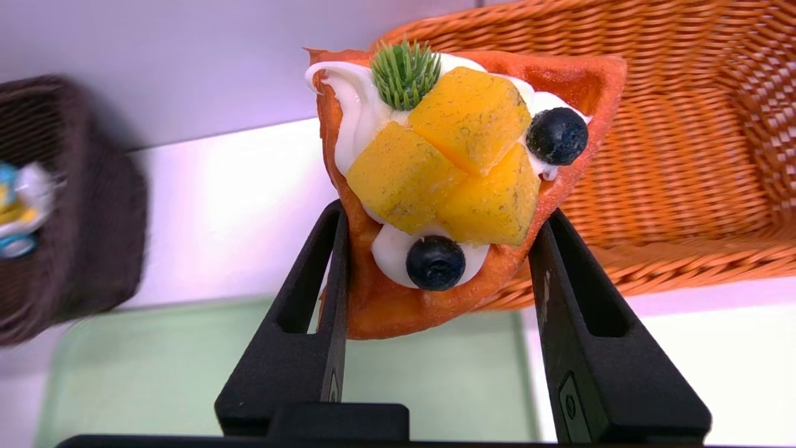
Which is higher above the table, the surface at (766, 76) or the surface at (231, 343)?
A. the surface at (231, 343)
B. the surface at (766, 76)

B. the surface at (766, 76)

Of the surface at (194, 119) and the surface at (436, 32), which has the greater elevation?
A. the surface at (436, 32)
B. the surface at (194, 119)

A. the surface at (436, 32)

